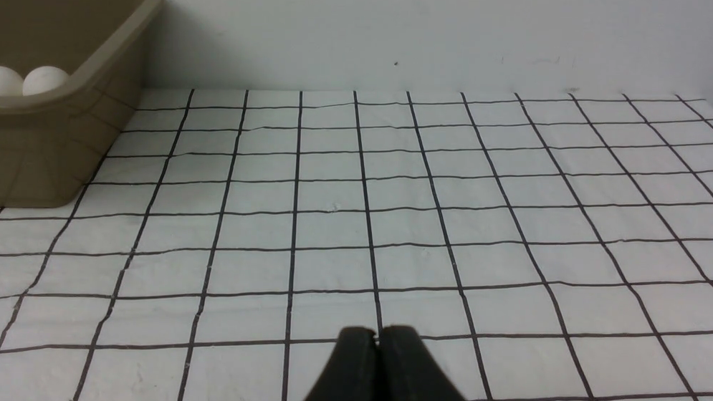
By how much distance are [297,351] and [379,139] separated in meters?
0.236

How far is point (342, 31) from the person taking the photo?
565mm

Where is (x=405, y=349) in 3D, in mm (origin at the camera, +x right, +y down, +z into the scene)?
(8, 24, 103)

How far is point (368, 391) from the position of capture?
3.59 inches

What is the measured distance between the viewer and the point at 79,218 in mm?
424

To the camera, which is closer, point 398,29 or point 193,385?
point 193,385

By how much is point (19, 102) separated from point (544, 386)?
1.034 ft

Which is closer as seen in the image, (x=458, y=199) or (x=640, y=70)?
(x=458, y=199)

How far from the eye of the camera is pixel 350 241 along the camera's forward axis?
1.326 ft

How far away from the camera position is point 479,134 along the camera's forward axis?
527 mm

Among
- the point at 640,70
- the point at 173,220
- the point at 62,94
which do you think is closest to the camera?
the point at 62,94

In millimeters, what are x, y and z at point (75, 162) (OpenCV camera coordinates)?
(-184, -25, 429)

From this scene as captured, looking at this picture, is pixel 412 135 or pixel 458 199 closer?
pixel 458 199

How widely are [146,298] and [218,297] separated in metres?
0.040

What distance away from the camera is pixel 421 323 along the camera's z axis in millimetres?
343

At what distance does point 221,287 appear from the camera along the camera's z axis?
0.366 metres

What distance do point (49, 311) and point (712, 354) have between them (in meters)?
0.344

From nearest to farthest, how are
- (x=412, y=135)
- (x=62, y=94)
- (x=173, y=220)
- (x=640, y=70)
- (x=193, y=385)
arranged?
(x=193, y=385) < (x=62, y=94) < (x=173, y=220) < (x=412, y=135) < (x=640, y=70)

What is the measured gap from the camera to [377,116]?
0.552 metres

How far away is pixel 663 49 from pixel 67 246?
50.0 centimetres

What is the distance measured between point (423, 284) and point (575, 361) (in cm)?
9.0

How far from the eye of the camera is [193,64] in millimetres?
586

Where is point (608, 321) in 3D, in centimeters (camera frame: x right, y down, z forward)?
(13.3, 6.4, 34.5)
